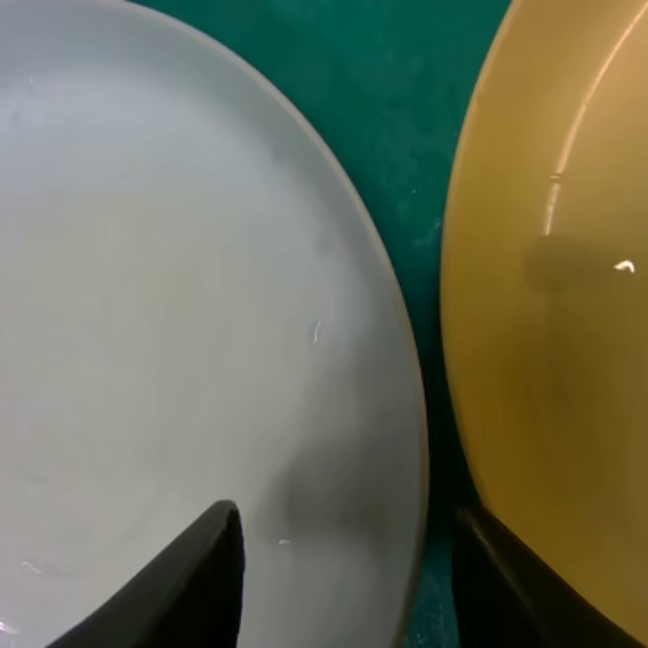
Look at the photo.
Measured from the camera, the plate at column 96, row 348 is 0.13 metres away.
The TCP must translate sideways to align with the plate at column 96, row 348, by 0.06 metres left.
Aiming the end effector at the plate at column 96, row 348 requires, in the camera image, a move up.
